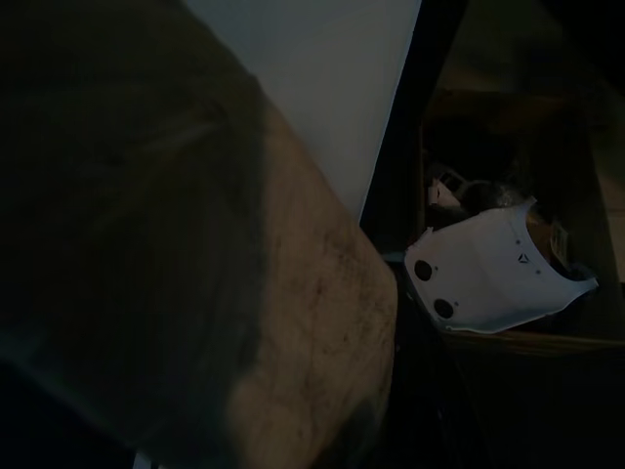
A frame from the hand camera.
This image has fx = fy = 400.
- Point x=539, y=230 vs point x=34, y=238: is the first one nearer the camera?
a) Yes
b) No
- b
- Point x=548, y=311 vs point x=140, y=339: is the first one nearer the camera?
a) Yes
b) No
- b
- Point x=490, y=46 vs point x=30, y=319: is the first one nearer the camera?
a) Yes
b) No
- b
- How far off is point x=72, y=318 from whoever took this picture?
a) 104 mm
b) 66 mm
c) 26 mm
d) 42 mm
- b
